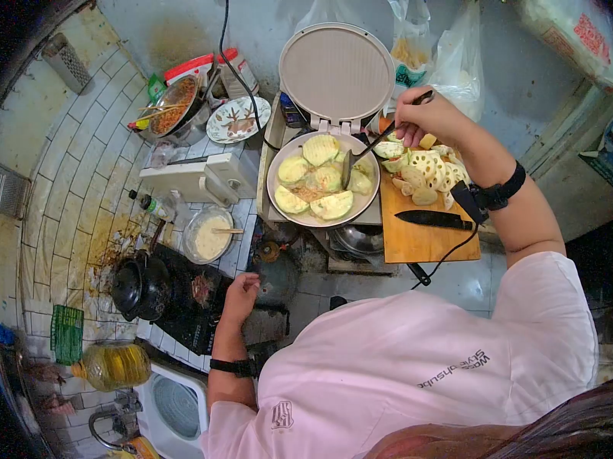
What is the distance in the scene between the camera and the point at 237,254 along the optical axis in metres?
0.793

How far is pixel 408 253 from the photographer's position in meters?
0.510

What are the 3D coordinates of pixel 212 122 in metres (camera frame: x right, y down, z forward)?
(-0.283, -0.318, 0.611)

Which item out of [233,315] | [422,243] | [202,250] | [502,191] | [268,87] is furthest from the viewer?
[202,250]

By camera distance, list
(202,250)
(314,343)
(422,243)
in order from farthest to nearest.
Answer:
1. (202,250)
2. (422,243)
3. (314,343)

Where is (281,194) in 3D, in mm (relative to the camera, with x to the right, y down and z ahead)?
(-61, -83, 559)

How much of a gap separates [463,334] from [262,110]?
705 millimetres

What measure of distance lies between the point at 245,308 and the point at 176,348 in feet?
1.770

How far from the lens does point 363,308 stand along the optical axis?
39.1 centimetres

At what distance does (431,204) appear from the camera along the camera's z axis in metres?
0.525

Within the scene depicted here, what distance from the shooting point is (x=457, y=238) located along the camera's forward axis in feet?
1.627

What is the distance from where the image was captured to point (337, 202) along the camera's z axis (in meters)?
0.530

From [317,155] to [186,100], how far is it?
47.5 cm

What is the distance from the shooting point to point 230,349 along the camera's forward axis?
41.5 centimetres

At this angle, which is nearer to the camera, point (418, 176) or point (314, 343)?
point (314, 343)

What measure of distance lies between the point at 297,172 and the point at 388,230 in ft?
0.855

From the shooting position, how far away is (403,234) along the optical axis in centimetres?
52.3

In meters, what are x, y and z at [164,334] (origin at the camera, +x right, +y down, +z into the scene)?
(-0.588, 0.410, 0.757)

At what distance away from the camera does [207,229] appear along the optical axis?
0.799 metres

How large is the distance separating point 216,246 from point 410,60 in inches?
32.06

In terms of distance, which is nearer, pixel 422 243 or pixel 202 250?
pixel 422 243

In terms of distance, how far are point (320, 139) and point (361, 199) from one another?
197 millimetres
